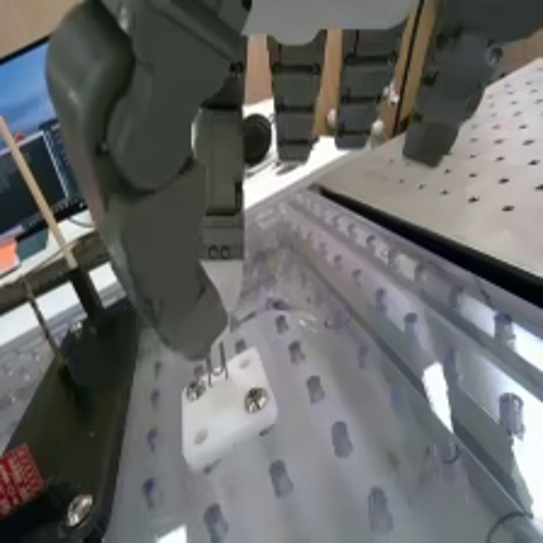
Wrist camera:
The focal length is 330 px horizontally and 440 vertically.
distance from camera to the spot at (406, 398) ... 12 centimetres
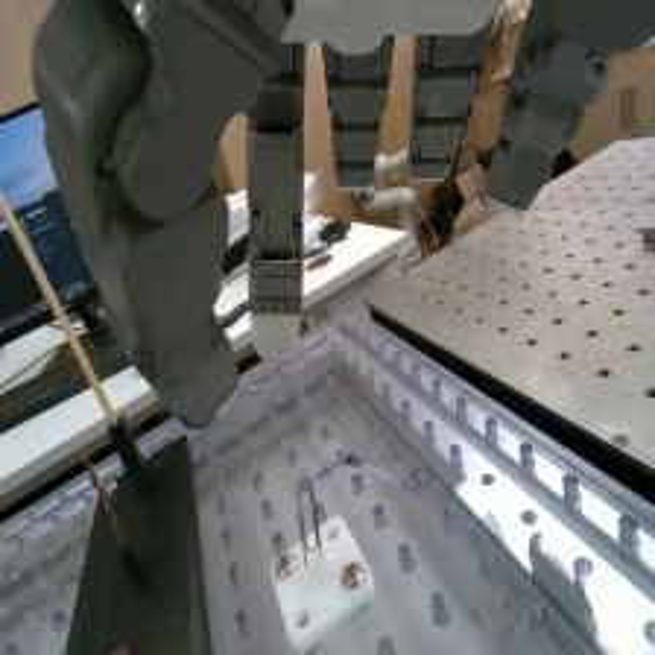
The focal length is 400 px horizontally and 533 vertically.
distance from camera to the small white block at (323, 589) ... 17 centimetres
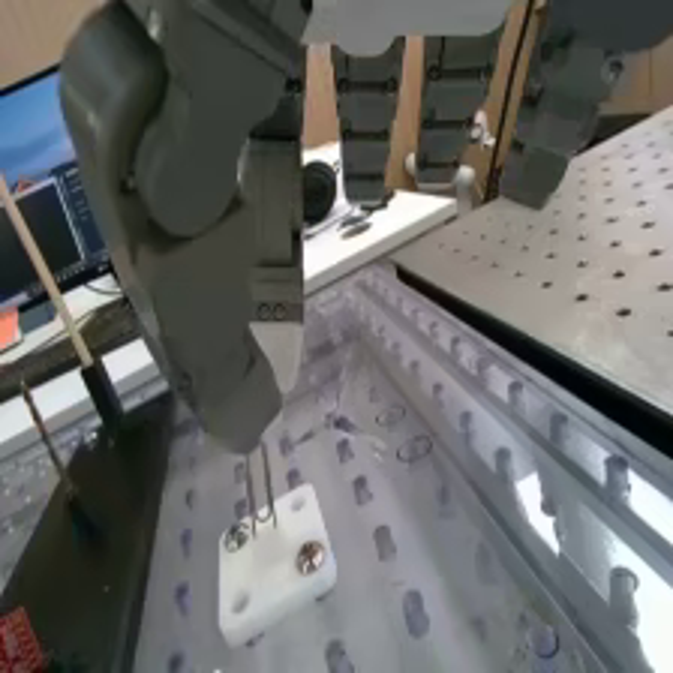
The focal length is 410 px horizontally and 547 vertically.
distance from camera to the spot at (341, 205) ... 98 centimetres
